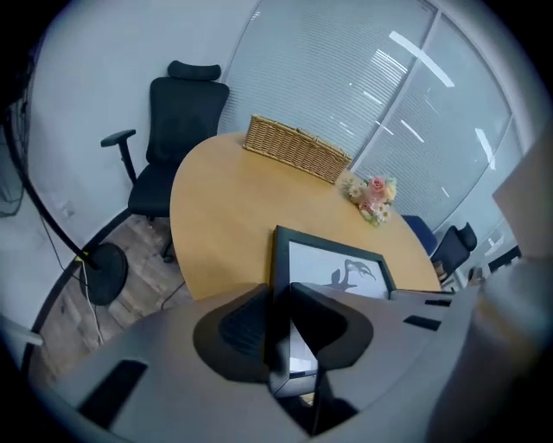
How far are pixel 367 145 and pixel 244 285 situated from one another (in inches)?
37.78

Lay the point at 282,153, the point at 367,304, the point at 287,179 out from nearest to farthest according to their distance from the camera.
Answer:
the point at 367,304 → the point at 287,179 → the point at 282,153

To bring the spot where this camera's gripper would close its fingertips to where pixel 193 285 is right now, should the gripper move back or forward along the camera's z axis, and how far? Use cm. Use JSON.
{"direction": "back", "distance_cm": 2.5}

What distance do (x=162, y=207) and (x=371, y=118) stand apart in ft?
3.858

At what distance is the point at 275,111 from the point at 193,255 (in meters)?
0.935

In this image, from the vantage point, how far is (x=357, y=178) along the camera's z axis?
28.19 inches

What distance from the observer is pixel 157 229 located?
701 mm

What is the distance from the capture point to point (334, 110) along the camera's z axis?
60.1 centimetres

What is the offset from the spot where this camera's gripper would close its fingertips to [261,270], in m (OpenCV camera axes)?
(-0.022, -0.007, 0.005)

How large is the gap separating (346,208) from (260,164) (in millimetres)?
224

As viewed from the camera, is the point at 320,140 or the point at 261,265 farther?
the point at 320,140

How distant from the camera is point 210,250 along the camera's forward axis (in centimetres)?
11.0

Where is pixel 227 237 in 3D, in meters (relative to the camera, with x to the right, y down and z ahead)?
(-0.050, 0.017, 0.126)

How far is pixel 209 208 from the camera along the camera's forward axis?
14.2cm

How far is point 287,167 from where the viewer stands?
0.329m

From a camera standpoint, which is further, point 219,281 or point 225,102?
point 225,102

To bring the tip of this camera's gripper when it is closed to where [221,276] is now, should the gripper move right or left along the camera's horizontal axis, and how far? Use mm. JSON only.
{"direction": "left", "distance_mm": 54}

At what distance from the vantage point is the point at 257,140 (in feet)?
0.993

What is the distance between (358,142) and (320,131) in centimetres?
24.6

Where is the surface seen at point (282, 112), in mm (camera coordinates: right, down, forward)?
(31, -681, 684)

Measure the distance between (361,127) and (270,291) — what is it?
95.8 cm

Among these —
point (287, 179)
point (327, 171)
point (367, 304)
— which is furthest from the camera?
point (327, 171)

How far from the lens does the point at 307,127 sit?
2.322 ft

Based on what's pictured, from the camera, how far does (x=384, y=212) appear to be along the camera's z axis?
0.272 metres

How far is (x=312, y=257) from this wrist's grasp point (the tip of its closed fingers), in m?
0.040

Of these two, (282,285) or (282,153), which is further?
(282,153)

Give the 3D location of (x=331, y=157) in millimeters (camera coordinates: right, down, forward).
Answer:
(148, -173, 323)
